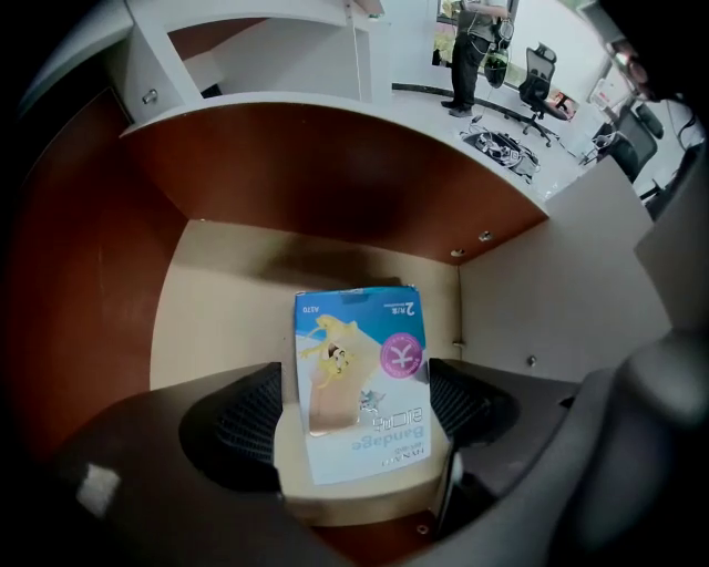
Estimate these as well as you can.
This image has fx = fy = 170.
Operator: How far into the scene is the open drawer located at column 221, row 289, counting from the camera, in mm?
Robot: around 103 millimetres
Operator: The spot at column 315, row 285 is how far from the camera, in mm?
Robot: around 123 millimetres
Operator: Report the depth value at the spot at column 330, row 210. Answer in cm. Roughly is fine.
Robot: around 11 centimetres
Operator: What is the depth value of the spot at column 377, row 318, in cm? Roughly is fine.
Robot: around 9 centimetres
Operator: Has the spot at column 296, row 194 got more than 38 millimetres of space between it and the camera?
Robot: yes
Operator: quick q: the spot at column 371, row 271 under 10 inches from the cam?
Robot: yes
